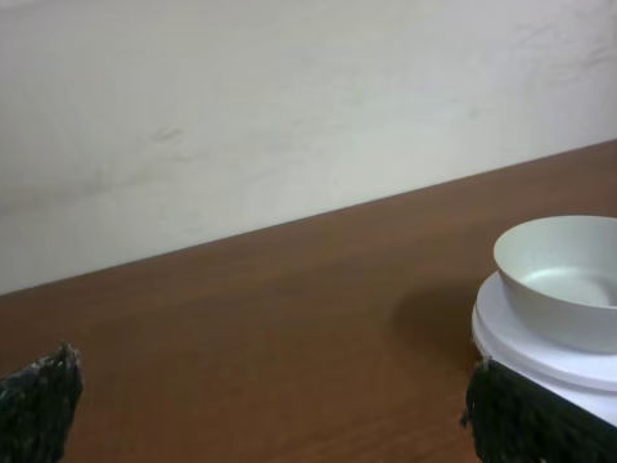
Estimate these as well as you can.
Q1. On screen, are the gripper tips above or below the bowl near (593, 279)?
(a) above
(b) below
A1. (b) below

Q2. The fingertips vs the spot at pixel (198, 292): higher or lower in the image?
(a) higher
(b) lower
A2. (b) lower

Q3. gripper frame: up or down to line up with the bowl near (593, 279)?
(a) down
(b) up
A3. (a) down

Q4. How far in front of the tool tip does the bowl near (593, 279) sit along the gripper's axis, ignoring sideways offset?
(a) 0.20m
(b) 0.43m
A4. (a) 0.20m

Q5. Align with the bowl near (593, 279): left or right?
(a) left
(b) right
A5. (b) right

